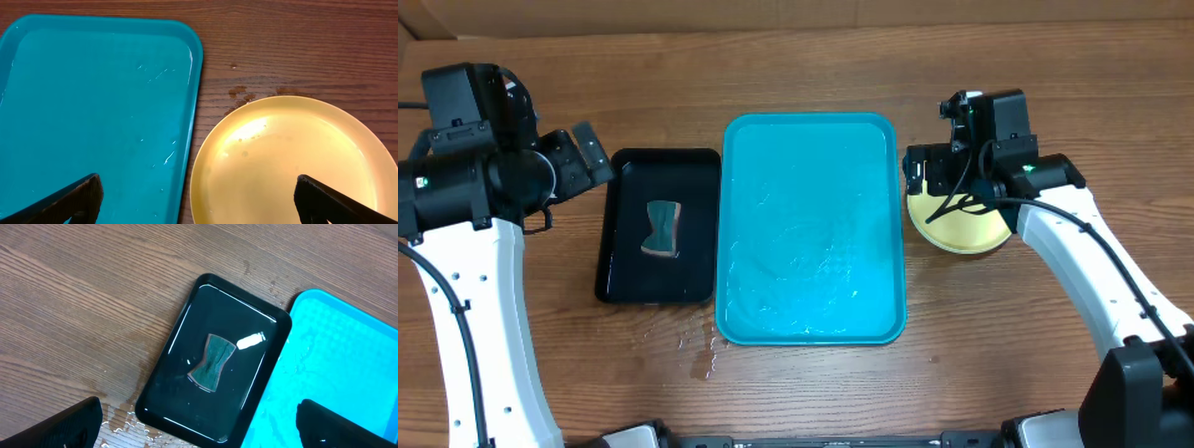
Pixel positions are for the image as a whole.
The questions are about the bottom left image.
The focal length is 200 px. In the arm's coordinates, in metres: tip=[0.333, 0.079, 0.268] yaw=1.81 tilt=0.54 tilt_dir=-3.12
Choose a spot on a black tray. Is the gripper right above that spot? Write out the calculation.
Black tray: at (180, 379)
Where the gripper would land: (179, 366)
Error right in the picture: about 0.003 m
Error up in the picture: about -0.023 m
Picture right, in the arm's axes = (cos(yaw), sin(yaw)) = (cos(1.81), sin(1.81)) = (-0.237, 0.972)
Picture up, in the arm's axes = (-sin(yaw), cos(yaw)) = (-0.972, -0.237)
Move = error right * picture right + error up * picture up = 0.003 * (-0.237, 0.972) + (-0.023) * (-0.972, -0.237) = (0.022, 0.008) m
Target = tip + move = (0.333, 0.079) + (0.022, 0.008) = (0.355, 0.087) m
Length of the move = sqrt(0.022^2 + 0.008^2) = 0.023 m
Lined up (within 0.02 m)? 0.023 >= 0.02, so no
